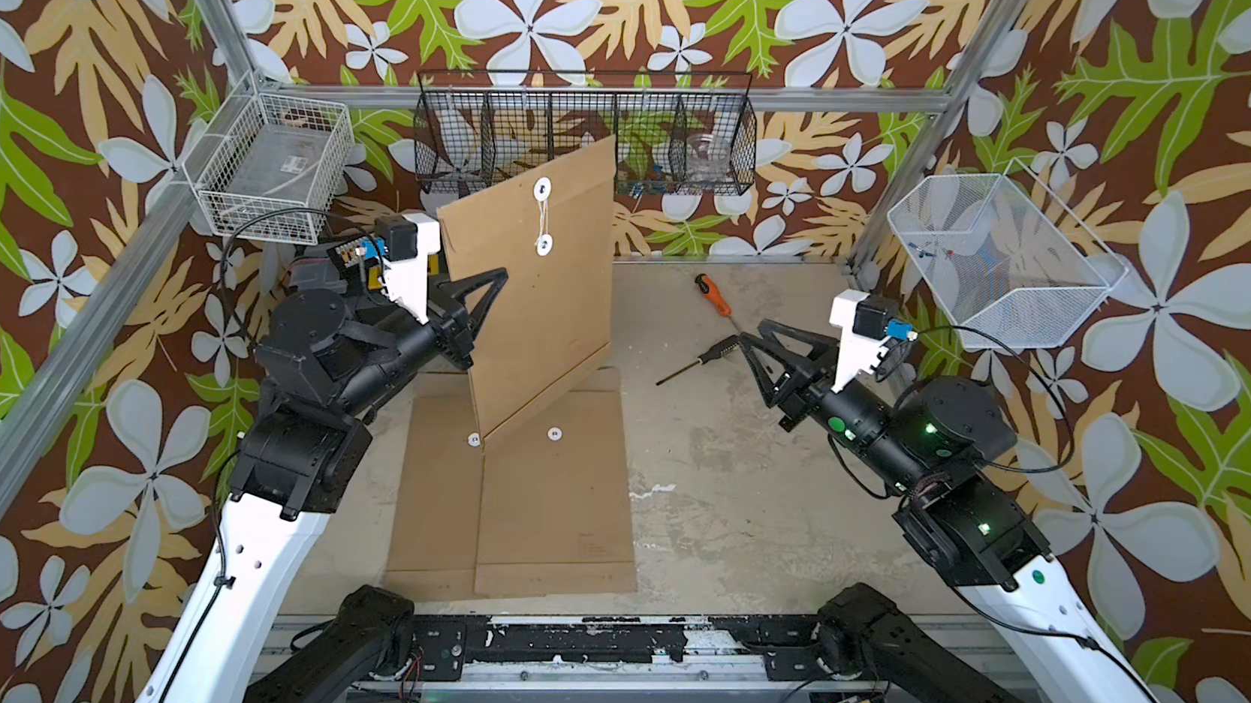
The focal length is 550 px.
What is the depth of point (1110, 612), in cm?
67.6
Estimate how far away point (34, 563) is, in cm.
56.0
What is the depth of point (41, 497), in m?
0.56
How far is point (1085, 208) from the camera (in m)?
0.71
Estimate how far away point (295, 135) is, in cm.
95.3
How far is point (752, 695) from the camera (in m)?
0.75
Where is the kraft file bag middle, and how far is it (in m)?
(555, 507), 0.889 m
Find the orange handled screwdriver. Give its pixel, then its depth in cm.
(712, 295), 114.0 cm
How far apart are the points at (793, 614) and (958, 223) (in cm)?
70.6
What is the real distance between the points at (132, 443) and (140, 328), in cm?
14.3
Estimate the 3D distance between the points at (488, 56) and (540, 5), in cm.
12.1
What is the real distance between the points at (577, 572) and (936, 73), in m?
1.01
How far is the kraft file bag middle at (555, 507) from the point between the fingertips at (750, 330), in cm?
47.0
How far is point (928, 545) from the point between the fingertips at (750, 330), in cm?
24.4
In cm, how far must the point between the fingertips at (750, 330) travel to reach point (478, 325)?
28.9
